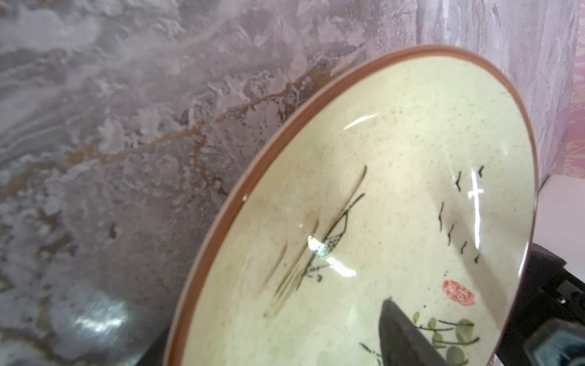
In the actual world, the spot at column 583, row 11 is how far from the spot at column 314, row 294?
Approximately 51 centimetres.
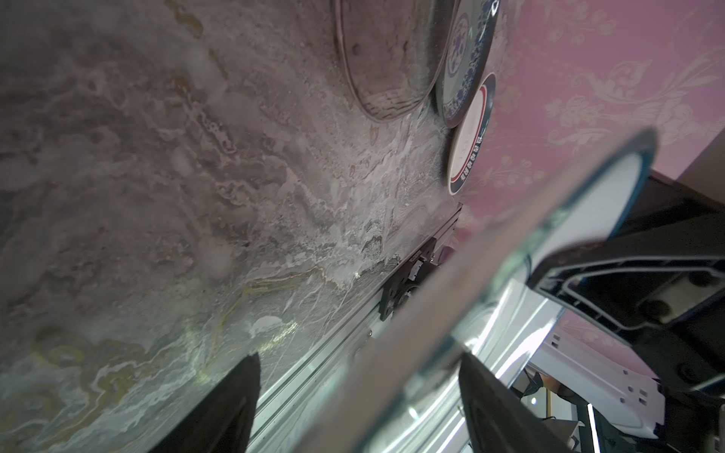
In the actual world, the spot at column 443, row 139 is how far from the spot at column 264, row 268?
Approximately 30 centimetres.
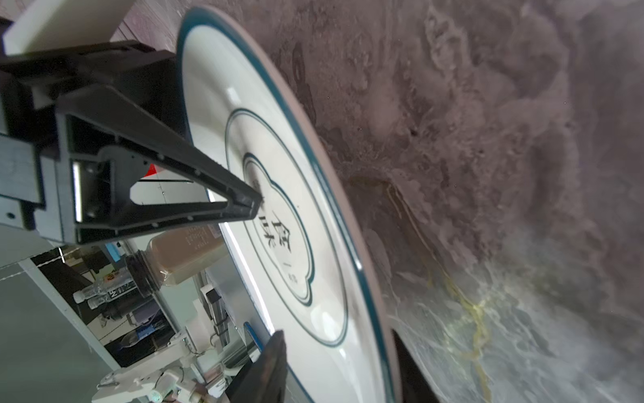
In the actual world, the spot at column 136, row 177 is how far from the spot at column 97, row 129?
Approximately 3 centimetres.
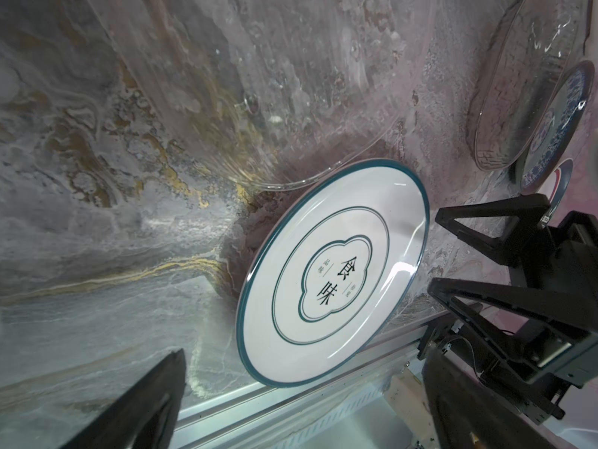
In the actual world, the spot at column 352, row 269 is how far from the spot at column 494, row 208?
Approximately 13 centimetres.
